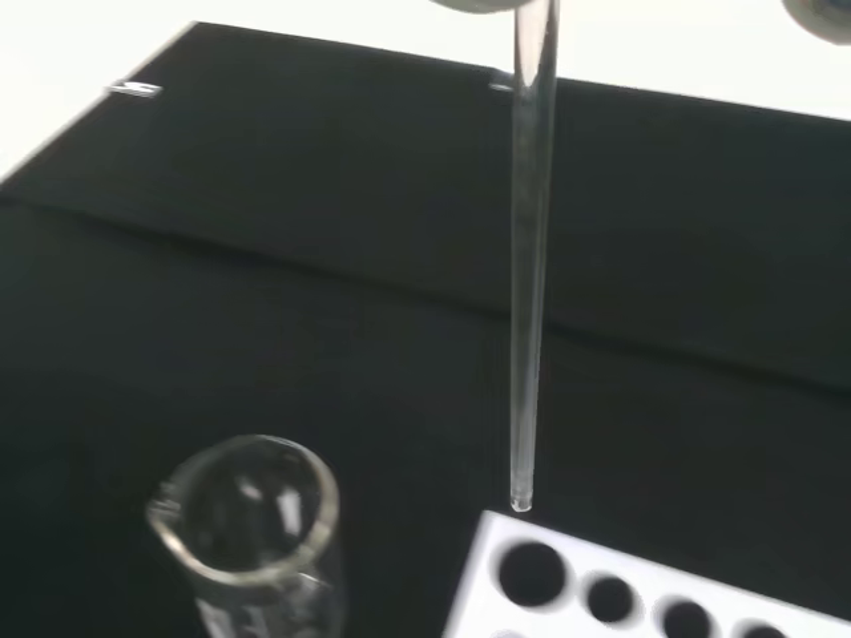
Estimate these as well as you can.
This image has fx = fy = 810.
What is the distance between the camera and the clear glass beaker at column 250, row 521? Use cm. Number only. 38.2
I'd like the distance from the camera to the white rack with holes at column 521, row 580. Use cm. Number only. 32.1
